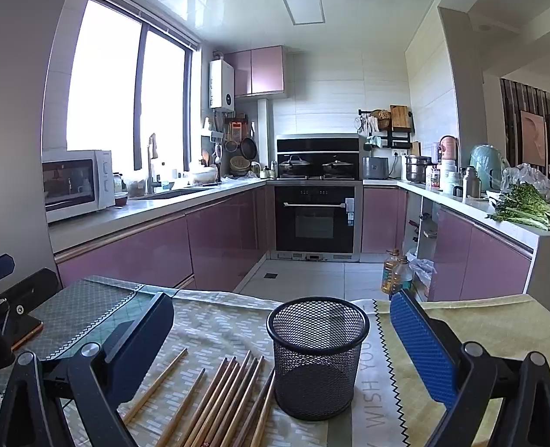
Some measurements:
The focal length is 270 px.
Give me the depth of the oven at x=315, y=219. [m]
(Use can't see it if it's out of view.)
2.49 m
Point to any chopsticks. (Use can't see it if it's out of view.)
x=217, y=410
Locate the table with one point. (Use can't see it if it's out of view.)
x=495, y=336
